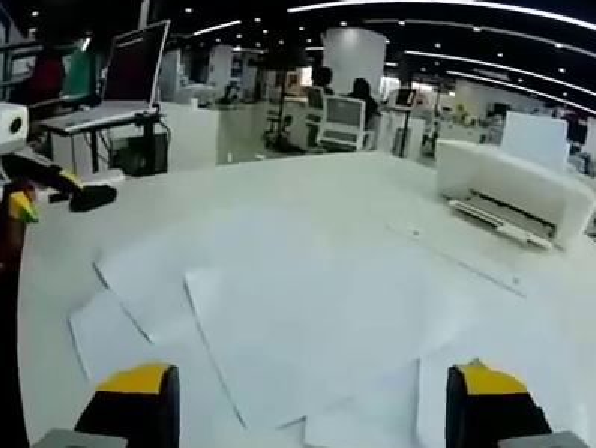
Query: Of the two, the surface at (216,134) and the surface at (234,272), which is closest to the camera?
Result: the surface at (234,272)
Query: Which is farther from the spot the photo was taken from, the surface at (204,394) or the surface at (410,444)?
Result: the surface at (204,394)
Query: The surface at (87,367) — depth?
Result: roughly 213 millimeters
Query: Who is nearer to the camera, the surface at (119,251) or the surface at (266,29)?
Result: the surface at (119,251)
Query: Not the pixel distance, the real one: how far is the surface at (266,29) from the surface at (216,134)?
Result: roughly 4047 millimeters
